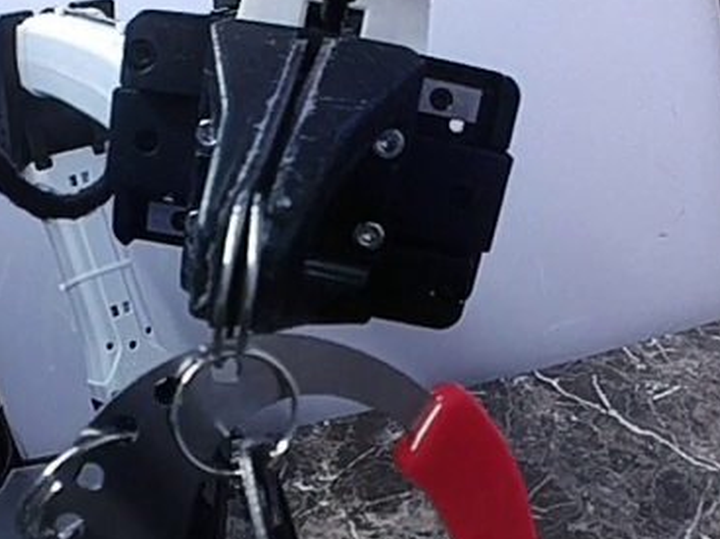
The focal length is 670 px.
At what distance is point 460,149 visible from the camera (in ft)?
0.54

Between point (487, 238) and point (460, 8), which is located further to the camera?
point (460, 8)

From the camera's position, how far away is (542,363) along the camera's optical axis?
81.0 cm

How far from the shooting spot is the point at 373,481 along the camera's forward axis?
58.9cm

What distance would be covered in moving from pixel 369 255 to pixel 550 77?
0.66 metres

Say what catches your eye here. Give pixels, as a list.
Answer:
- grey keyring (360,373)
- small split ring (236,410)

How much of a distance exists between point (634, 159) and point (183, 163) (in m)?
0.72

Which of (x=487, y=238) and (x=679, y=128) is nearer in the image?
(x=487, y=238)

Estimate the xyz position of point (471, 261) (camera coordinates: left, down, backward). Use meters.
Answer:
(-0.028, -0.002, -0.169)

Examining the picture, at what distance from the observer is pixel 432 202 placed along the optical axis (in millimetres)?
166

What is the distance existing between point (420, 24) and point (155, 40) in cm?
6.9

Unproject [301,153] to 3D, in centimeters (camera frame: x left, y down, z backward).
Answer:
(0.9, -1.8, -10.5)

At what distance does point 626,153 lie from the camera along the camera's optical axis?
771 millimetres

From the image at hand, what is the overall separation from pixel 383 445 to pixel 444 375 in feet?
0.54

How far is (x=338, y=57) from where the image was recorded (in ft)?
0.44

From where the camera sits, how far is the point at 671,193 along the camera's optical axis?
0.79 metres

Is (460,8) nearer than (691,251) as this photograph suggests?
Yes

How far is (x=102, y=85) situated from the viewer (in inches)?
13.27
